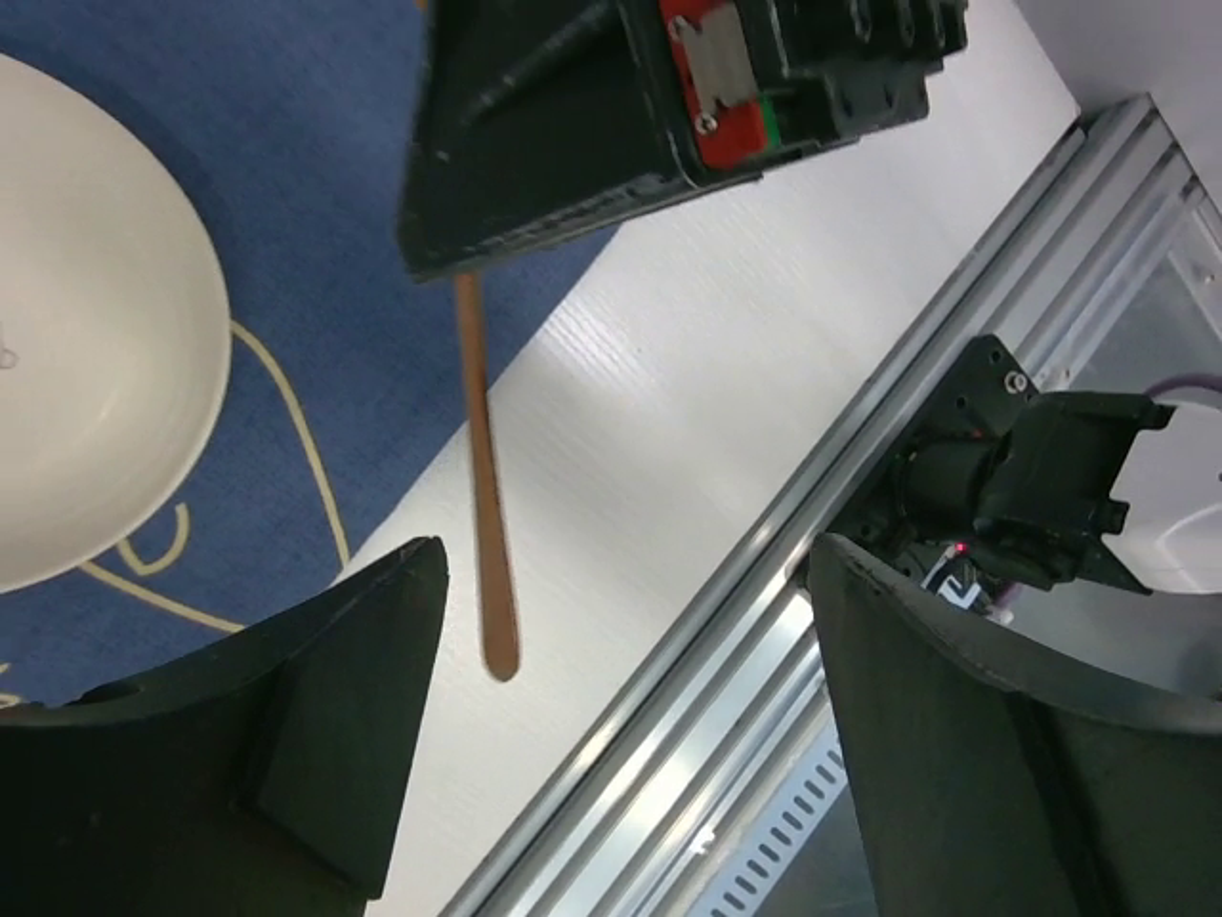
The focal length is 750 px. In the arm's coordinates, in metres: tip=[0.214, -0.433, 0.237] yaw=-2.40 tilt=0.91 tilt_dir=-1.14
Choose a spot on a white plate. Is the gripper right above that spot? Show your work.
White plate: at (111, 285)
Going straight down, the gripper lands at: (461, 492)
Offset right in the picture ≈ -0.139 m
Offset up in the picture ≈ 0.087 m
Picture right, in the arm's axes = (cos(yaw), sin(yaw)) = (cos(-2.40), sin(-2.40)) = (-0.737, -0.675)
Picture up, in the arm's axes = (-sin(yaw), cos(yaw)) = (0.675, -0.737)
Move = offset right * picture right + offset up * picture up = -0.139 * (-0.737, -0.675) + 0.087 * (0.675, -0.737) = (0.161, 0.030) m
New position = tip + move = (0.214, -0.433) + (0.161, 0.030) = (0.375, -0.403) m
Distance to move = sqrt(0.161^2 + 0.030^2) = 0.164 m
Lined up (within 0.02 m)? 0.164 >= 0.02, so no
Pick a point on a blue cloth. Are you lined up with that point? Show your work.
Blue cloth: at (273, 104)
Going straight down, the gripper lands at: (461, 492)
Offset right in the picture ≈ -0.079 m
Offset up in the picture ≈ 0.166 m
Picture right, in the arm's axes = (cos(yaw), sin(yaw)) = (cos(-2.40), sin(-2.40)) = (-0.737, -0.675)
Picture up, in the arm's axes = (-sin(yaw), cos(yaw)) = (0.675, -0.737)
Move = offset right * picture right + offset up * picture up = -0.079 * (-0.737, -0.675) + 0.166 * (0.675, -0.737) = (0.170, -0.069) m
New position = tip + move = (0.214, -0.433) + (0.170, -0.069) = (0.384, -0.502) m
Distance to move = sqrt(0.170^2 + (-0.069)^2) = 0.183 m
Lined up (within 0.02 m)? 0.183 >= 0.02, so no
